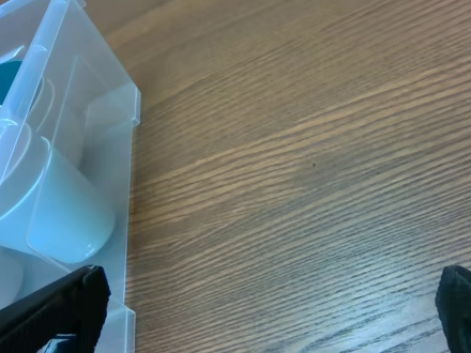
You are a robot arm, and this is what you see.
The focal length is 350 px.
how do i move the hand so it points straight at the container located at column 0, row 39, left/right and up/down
11.2 inches to the left / 1.4 inches up.
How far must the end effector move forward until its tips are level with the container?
12.1 inches.
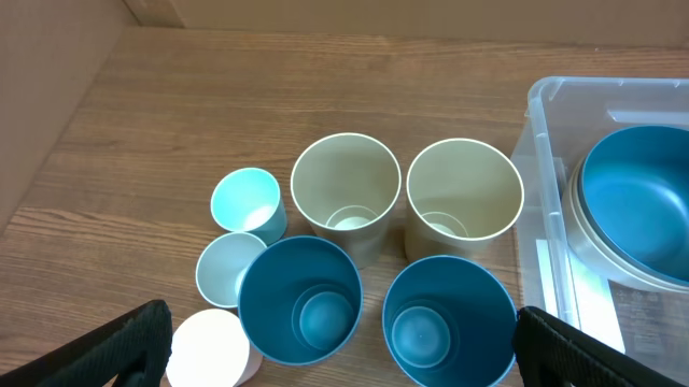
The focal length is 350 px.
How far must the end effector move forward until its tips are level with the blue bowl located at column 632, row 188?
11.4 inches.
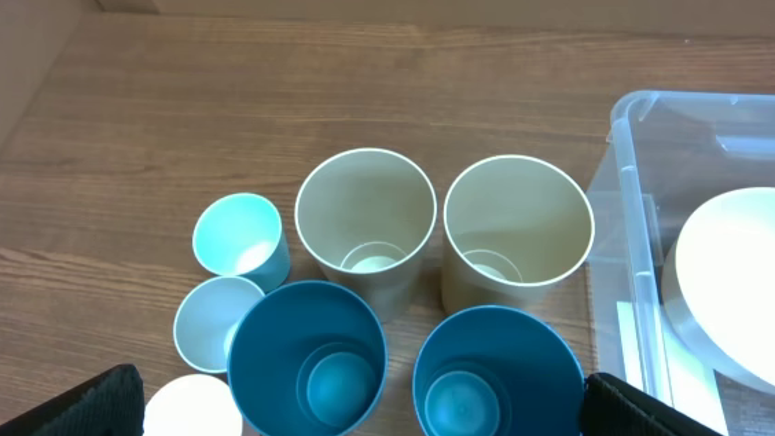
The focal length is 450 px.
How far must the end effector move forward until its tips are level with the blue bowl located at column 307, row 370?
8.4 inches.
